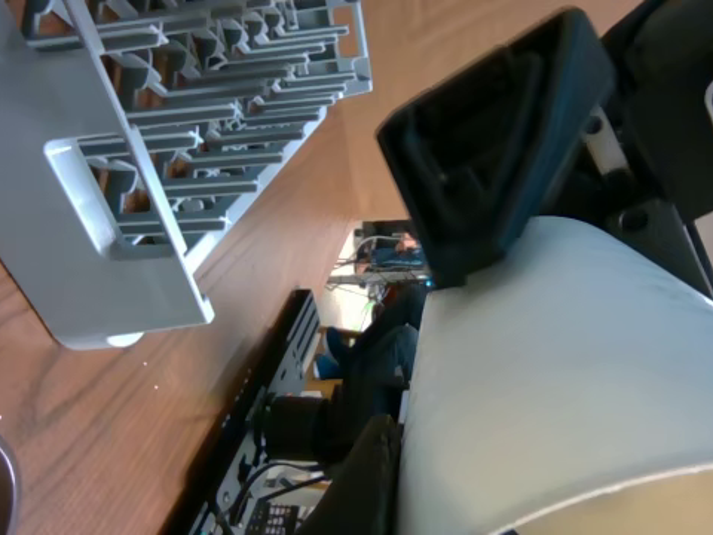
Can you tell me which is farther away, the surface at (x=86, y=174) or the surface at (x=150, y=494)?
the surface at (x=150, y=494)
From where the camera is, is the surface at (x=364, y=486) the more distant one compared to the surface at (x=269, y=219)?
no
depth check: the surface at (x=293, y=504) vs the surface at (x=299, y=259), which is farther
the surface at (x=299, y=259)
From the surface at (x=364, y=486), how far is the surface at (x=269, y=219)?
around 533 mm
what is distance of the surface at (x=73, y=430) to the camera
around 308 mm
